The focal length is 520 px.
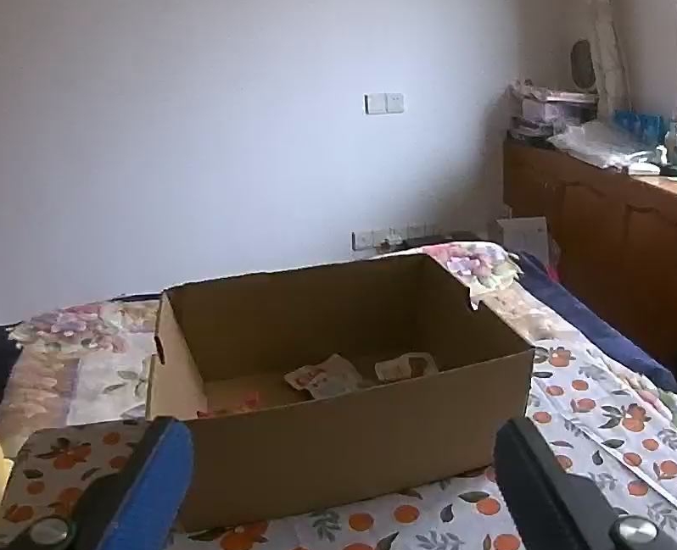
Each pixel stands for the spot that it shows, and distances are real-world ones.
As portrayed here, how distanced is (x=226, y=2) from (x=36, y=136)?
0.922 metres

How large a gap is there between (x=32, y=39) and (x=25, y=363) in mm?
1383

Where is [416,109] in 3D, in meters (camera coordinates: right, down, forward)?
(0.336, -0.714, 2.157)

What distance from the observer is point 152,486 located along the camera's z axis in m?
0.094

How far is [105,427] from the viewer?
510mm

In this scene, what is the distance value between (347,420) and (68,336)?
1.045m

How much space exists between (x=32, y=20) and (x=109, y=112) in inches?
20.55

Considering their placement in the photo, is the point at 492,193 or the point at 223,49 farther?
the point at 492,193

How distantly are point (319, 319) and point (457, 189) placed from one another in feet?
6.208

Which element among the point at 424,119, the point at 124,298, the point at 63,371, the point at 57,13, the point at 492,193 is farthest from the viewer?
the point at 492,193

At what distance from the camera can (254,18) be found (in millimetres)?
1858

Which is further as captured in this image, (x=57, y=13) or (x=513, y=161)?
(x=513, y=161)

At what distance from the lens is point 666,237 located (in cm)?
144.7

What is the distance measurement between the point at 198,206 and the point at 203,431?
1.840m

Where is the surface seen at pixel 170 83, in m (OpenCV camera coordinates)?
(-0.656, -0.749, 1.866)

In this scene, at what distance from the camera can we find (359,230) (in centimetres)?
229.5

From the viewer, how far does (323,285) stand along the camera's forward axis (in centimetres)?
57.7

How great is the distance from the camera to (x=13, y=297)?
197.8 cm

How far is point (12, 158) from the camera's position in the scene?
1.783m

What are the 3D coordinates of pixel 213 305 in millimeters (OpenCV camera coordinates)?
(-136, 33, 555)

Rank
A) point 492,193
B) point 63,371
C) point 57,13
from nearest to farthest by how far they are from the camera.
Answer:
point 63,371, point 57,13, point 492,193

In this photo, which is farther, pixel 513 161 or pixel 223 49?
pixel 513 161

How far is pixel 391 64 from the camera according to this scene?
206.1 centimetres
